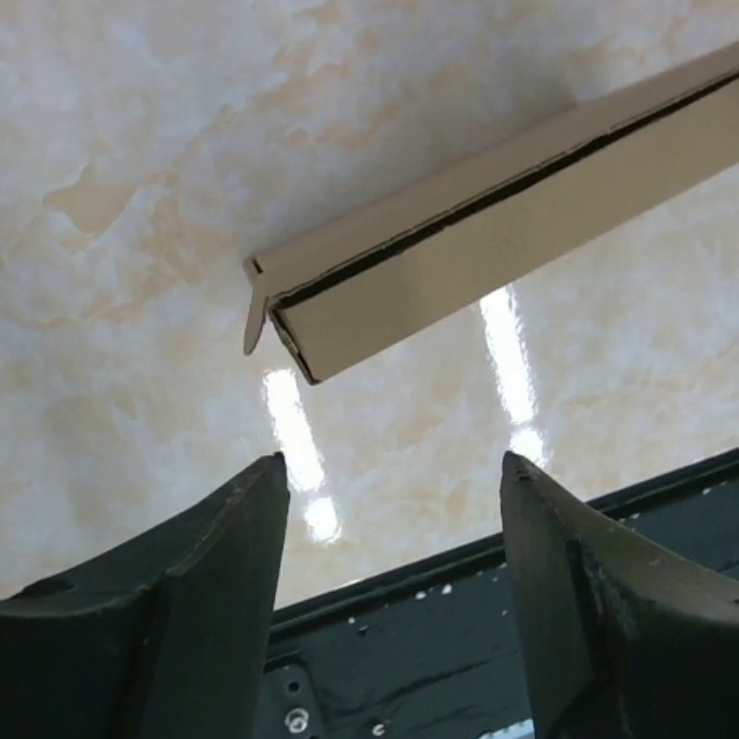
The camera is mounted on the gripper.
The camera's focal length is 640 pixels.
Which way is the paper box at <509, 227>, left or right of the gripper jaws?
right
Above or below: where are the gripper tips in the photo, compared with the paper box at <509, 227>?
below
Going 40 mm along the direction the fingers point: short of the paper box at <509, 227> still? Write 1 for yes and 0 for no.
1
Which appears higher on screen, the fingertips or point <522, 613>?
the fingertips
